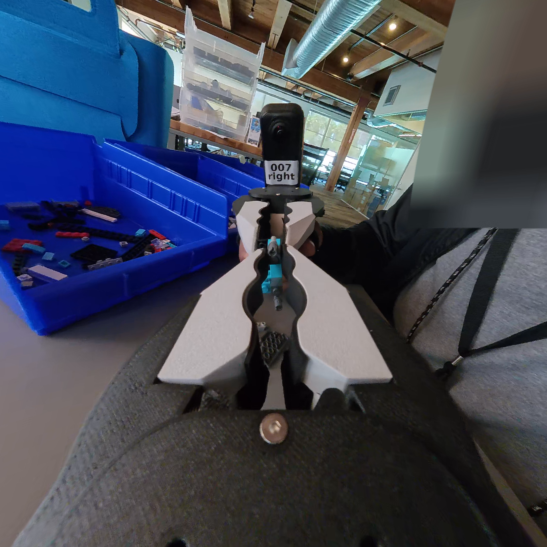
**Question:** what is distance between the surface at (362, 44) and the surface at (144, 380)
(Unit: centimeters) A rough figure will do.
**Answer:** That's roughly 669 centimeters.

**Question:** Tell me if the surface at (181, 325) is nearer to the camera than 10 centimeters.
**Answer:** yes

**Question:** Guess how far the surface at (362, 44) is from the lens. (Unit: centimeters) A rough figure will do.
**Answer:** Somewhere near 457 centimeters.

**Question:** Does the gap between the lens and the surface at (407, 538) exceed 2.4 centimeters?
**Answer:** yes

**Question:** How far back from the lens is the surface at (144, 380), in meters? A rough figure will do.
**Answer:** The camera is 0.06 meters from the surface at (144, 380).

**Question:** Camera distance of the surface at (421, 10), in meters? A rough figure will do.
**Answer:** Depth: 2.71 meters.

